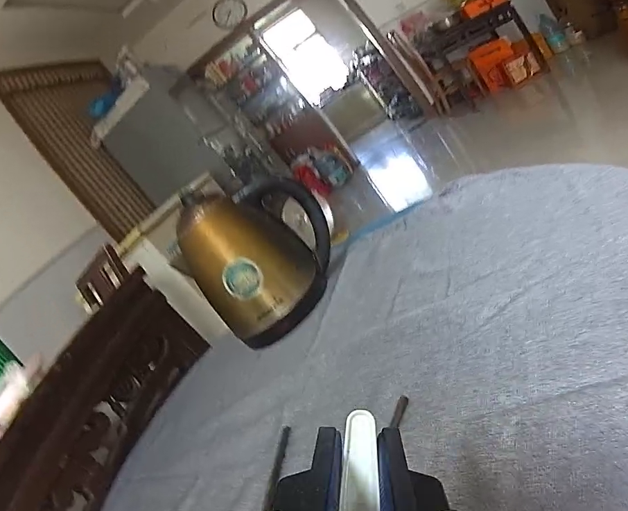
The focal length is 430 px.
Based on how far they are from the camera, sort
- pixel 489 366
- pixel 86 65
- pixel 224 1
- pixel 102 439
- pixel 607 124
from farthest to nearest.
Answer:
1. pixel 224 1
2. pixel 86 65
3. pixel 607 124
4. pixel 102 439
5. pixel 489 366

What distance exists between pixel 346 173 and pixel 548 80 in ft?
6.876

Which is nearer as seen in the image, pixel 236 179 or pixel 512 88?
pixel 236 179

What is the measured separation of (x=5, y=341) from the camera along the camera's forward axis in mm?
1451

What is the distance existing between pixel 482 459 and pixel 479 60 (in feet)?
13.079

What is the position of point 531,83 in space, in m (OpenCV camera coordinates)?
(1.788, -1.547, 3.106)

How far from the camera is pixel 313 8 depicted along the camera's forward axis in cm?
395.4

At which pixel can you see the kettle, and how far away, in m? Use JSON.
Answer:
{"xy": [253, 269], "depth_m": 0.540}

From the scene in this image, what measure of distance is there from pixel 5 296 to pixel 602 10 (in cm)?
507.7

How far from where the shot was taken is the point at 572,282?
29.0cm

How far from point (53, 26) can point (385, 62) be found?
3.195m

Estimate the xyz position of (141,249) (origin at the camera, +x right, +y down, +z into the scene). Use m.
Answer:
(-0.704, -0.043, 1.646)

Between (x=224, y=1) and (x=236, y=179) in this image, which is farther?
(x=224, y=1)

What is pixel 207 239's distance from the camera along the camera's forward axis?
54.6 cm

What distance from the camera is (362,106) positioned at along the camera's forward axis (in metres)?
4.451

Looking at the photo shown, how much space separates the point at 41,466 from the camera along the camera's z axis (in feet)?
1.606

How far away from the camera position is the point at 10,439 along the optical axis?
18.48 inches

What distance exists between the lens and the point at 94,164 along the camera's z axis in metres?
2.645
